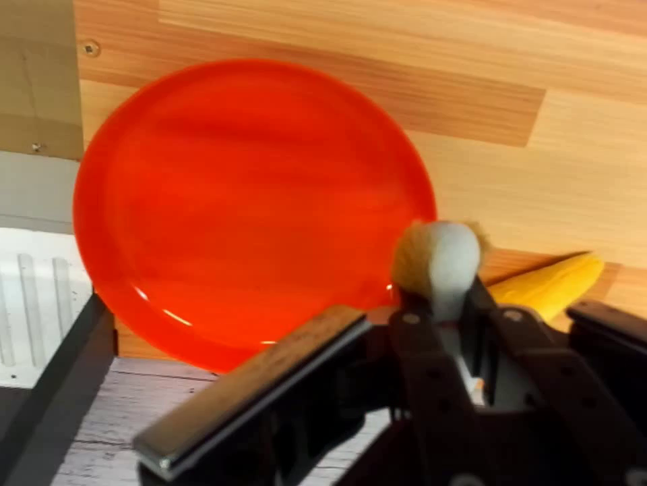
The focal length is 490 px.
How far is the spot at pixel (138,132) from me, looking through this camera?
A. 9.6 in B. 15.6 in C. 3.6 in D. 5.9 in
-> A
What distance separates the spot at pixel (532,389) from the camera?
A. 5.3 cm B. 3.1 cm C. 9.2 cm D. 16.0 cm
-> C
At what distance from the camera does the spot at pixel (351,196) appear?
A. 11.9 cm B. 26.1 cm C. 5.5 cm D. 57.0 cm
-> B
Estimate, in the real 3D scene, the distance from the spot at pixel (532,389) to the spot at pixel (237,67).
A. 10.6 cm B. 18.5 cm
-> B
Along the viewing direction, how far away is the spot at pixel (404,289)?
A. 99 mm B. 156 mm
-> B
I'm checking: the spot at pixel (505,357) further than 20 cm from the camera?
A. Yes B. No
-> B
